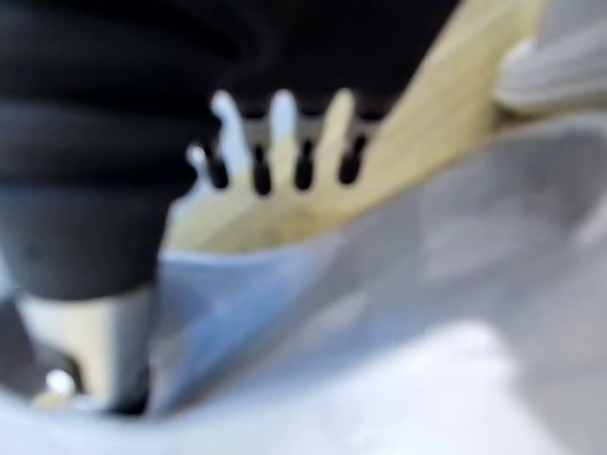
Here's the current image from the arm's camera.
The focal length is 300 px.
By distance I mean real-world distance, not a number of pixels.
est. distance pixel 213,280 to pixel 92,404: 78 millimetres
pixel 213,280 camera depth: 166 millimetres
nearer of pixel 92,404 and pixel 37,188: Pixel 37,188
distance from pixel 497,409 to pixel 37,188: 142 millimetres
pixel 329,240 camera distance: 175 millimetres
